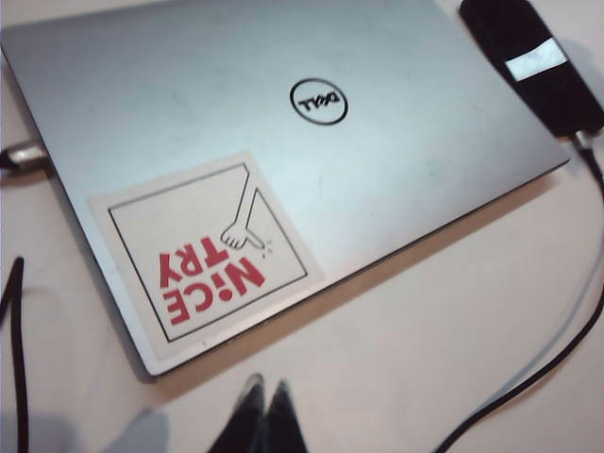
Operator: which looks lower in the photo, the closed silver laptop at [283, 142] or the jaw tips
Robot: the jaw tips
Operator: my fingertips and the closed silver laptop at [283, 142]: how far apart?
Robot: about 194mm
